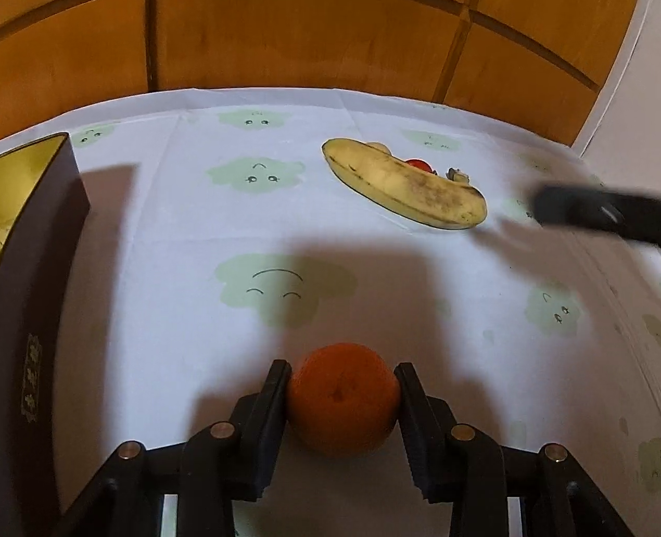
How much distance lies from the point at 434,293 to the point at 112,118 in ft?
1.131

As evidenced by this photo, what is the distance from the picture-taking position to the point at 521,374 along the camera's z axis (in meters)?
0.143

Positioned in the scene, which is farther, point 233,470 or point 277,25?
point 277,25

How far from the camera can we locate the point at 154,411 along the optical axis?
0.336 feet

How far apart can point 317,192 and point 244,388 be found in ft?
0.455

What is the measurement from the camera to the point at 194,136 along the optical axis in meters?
0.238

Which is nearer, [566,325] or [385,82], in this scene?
[566,325]

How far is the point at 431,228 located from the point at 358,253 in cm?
6.4

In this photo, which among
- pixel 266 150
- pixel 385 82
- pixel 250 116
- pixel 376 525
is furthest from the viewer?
pixel 385 82

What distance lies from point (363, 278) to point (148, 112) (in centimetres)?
27.9

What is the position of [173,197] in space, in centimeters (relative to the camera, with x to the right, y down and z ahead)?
(-10.1, -4.6, 18.5)

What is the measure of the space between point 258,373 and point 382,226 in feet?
0.398

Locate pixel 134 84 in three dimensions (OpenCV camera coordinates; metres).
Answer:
(-0.243, -0.231, 0.291)

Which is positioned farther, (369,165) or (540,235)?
(540,235)

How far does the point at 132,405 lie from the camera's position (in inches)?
3.99

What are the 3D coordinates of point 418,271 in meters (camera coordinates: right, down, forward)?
(0.051, 0.002, 0.180)

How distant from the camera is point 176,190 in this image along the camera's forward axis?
7.46 inches

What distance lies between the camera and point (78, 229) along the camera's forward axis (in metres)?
0.147

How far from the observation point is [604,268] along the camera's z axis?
0.775 feet

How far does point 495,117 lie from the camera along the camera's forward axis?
1.457ft

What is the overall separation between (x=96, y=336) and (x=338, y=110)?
0.982ft

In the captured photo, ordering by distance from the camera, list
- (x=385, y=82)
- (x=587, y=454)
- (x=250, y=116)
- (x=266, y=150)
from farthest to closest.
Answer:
1. (x=385, y=82)
2. (x=250, y=116)
3. (x=266, y=150)
4. (x=587, y=454)

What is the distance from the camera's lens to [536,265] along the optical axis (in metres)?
0.210
